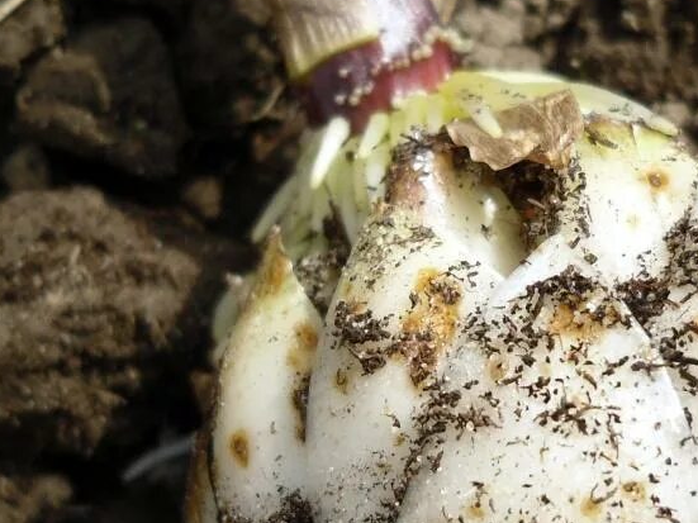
Q: closer to camera: the soil particle at pixel (58, 328) or the dried leaf fragment at pixel (525, 132)?
A: Between the soil particle at pixel (58, 328) and the dried leaf fragment at pixel (525, 132), the one closer to the camera is the dried leaf fragment.
Q: closer to camera: the surface at (297, 510) or the surface at (170, 409)?
A: Between the surface at (297, 510) and the surface at (170, 409), the one closer to the camera is the surface at (297, 510).
Q: How far away does the surface at (574, 441) sit from the point where this was shot? (in metres)
A: The range from the camera to the surface at (574, 441) is 0.15 m.
